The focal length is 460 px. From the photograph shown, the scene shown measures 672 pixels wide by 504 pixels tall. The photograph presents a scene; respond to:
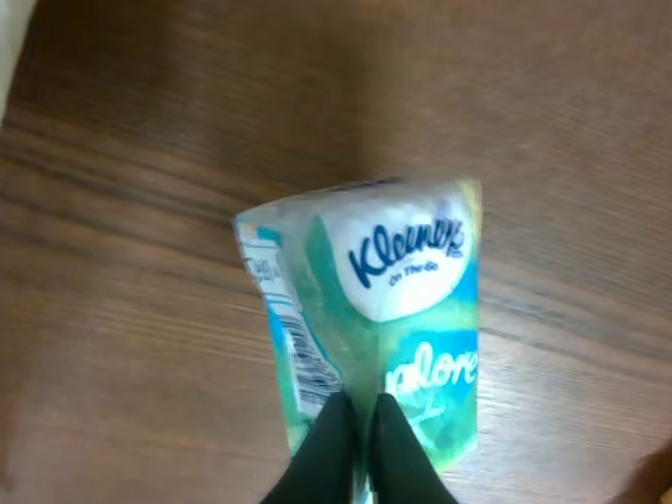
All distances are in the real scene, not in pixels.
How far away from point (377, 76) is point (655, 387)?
175 mm

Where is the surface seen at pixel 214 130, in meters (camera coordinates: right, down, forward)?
(-0.034, -0.034, 0.130)

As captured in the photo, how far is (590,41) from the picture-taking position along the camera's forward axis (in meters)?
0.132

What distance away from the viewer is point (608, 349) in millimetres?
176

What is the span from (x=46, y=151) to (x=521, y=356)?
0.171 m

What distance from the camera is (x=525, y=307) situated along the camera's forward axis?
6.46 inches

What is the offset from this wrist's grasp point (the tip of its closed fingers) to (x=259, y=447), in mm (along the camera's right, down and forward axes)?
(-33, 39, 78)

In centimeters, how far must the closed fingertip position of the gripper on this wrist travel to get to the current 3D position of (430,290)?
3.1

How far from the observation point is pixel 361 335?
92 millimetres

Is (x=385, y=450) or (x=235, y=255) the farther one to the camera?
(x=235, y=255)

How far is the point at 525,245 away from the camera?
0.508 ft

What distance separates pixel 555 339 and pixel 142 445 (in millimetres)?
159

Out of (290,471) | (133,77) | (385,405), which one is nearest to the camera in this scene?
(290,471)

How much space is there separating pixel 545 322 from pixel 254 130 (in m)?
0.125

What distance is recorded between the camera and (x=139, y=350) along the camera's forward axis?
15.2 centimetres

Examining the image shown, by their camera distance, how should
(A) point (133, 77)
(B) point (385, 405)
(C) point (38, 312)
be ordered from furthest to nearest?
(C) point (38, 312) > (A) point (133, 77) > (B) point (385, 405)

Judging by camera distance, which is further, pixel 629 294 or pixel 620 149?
pixel 629 294

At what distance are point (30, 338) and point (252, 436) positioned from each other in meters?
0.081

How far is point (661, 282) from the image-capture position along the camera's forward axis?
16.7 cm

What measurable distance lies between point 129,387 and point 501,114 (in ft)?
0.496

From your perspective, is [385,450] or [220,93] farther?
[220,93]

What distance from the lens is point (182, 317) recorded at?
5.90 inches

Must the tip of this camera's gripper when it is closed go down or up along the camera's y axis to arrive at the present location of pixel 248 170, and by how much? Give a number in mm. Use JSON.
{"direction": "up", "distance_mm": 59}

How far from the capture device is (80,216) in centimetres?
13.4

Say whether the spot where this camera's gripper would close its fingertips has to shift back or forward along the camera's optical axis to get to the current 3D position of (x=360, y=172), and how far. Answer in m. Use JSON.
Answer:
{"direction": "forward", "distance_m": 0.044}

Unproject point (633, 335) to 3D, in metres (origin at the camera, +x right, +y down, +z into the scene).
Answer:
(0.119, 0.033, 0.175)

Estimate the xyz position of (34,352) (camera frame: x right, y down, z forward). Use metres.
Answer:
(-0.096, 0.032, 0.148)
